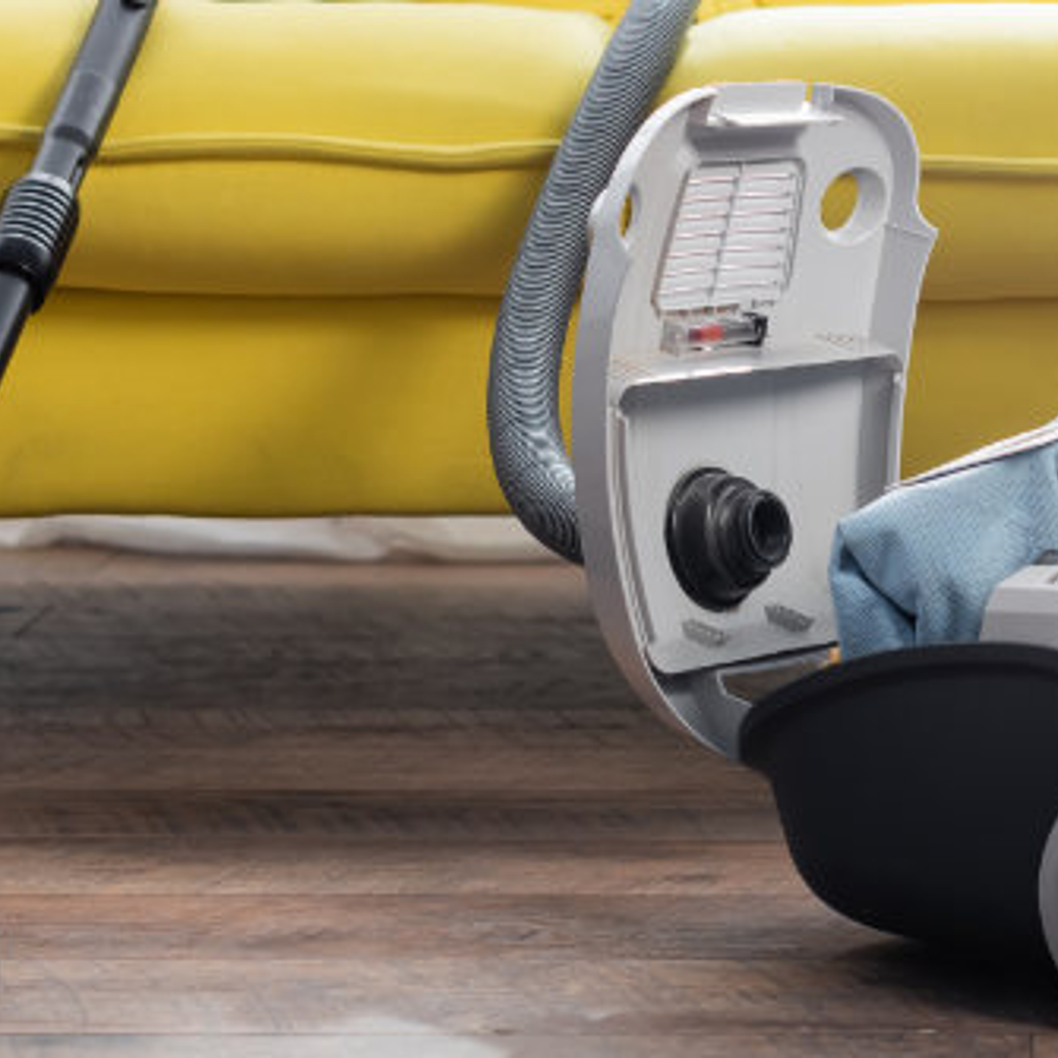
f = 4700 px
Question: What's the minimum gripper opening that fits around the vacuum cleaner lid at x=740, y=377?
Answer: 0.5 feet.

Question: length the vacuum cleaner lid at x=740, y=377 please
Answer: 1.0 feet.

